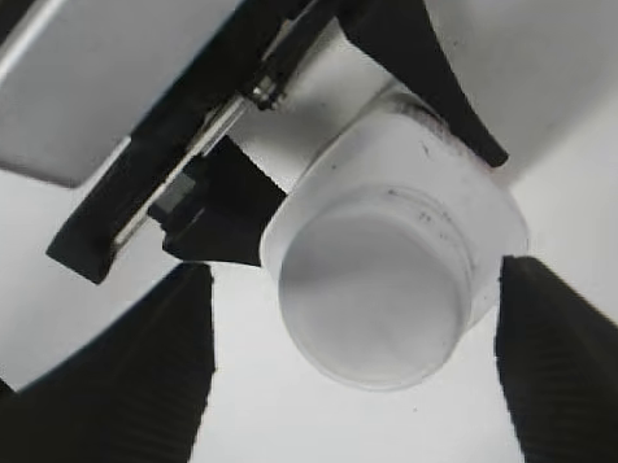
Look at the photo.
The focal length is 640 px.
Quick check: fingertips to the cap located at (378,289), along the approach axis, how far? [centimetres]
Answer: 0.5cm
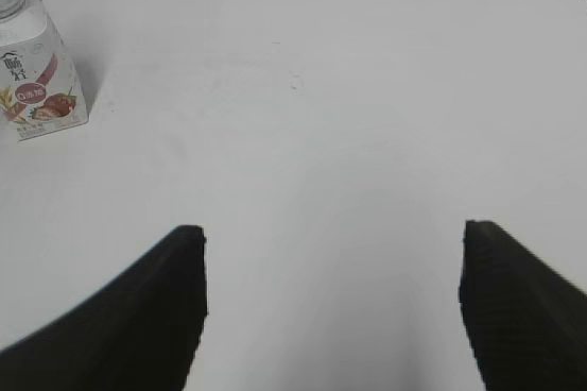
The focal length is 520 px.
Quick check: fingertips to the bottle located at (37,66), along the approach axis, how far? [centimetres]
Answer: 31.0cm
